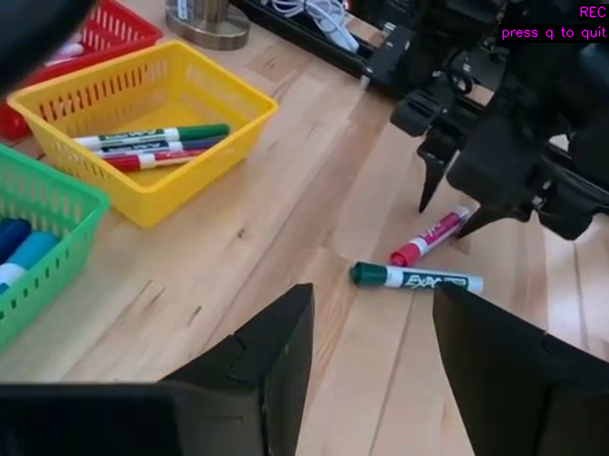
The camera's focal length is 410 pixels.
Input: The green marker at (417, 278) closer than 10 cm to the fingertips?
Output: No
